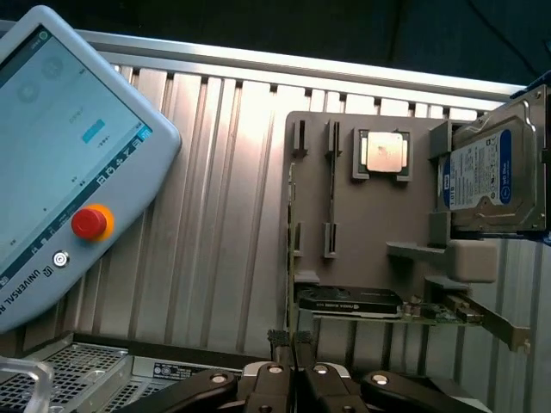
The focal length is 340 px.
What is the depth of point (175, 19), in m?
1.241
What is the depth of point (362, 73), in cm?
38.7
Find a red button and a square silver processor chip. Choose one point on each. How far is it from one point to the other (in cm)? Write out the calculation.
Red button: at (89, 223), depth ≈ 31.7 cm
Square silver processor chip: at (383, 148), depth ≈ 35.9 cm
Difference across the image ≈ 30.0 cm
Depth difference = 35.9 − 31.7 = 4.2 cm
Straight-line distance = √(difference across the image² + depth difference²) = √(30.0² + 4.2²) = 30.3 cm
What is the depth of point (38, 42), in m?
0.346
